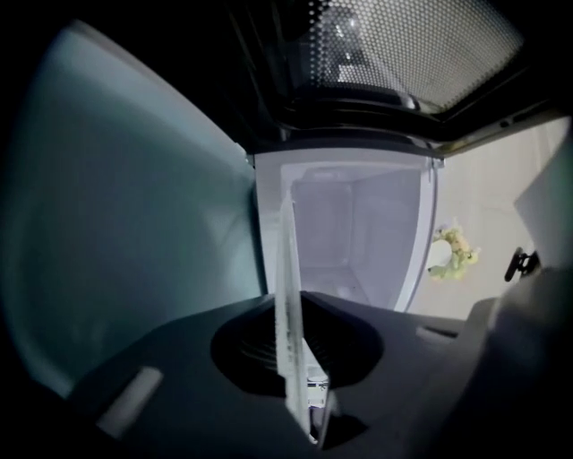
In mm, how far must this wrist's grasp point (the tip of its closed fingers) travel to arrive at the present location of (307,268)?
329

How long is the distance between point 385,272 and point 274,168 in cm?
25.8

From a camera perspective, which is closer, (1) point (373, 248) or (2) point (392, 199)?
(2) point (392, 199)

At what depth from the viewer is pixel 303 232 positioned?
406 mm

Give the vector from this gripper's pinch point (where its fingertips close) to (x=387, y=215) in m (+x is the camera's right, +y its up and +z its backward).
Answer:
(0.169, 0.073, -0.105)

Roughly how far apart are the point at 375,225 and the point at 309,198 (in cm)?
19.3

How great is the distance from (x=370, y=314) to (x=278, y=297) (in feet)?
0.20

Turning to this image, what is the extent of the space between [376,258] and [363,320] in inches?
9.84

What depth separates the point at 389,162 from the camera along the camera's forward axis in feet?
0.41

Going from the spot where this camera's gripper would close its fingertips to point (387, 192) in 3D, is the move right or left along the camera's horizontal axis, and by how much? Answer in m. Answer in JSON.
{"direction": "right", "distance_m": 0.168}

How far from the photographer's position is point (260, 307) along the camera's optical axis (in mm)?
76

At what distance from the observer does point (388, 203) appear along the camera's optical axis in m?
0.21

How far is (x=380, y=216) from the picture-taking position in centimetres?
24.0

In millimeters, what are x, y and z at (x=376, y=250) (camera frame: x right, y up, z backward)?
(183, -52, -254)

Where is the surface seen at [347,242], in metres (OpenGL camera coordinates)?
(0.181, -0.051, -0.401)

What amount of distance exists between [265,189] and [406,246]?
0.21 metres

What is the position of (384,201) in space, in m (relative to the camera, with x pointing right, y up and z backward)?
(0.178, 0.047, -0.222)

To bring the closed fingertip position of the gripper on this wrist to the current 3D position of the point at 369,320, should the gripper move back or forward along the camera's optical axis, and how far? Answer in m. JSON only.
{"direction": "back", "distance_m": 0.061}

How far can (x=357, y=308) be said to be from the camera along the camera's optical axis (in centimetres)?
6.3

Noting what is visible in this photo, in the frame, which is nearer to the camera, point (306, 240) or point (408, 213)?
point (408, 213)

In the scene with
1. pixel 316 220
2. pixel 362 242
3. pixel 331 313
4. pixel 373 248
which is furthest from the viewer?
pixel 316 220

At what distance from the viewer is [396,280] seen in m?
0.18

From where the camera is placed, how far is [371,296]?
257 mm

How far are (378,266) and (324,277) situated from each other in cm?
17.3

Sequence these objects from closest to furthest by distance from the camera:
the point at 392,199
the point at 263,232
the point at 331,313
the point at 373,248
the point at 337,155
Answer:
the point at 331,313 < the point at 337,155 < the point at 263,232 < the point at 392,199 < the point at 373,248

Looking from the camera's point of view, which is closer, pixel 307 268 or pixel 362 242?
pixel 362 242

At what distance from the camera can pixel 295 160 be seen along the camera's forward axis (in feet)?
0.43
